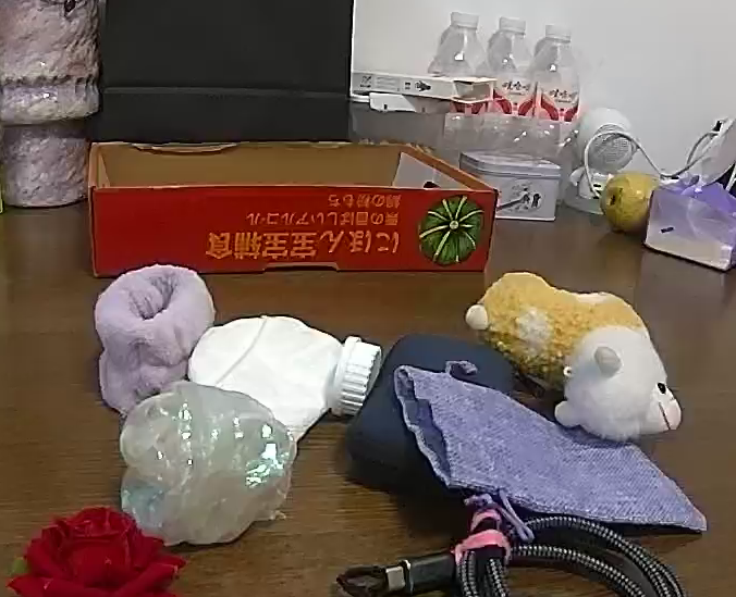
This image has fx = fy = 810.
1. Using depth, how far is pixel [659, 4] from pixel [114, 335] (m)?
0.909 m or so.
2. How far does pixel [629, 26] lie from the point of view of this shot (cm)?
Around 100.3 cm.
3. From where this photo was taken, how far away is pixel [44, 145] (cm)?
Pixel [44, 145] sits about 78.4 cm away.
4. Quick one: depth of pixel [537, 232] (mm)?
About 862 mm from the camera.
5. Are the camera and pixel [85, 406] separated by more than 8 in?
yep
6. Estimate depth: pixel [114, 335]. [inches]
It's 15.2 in away.
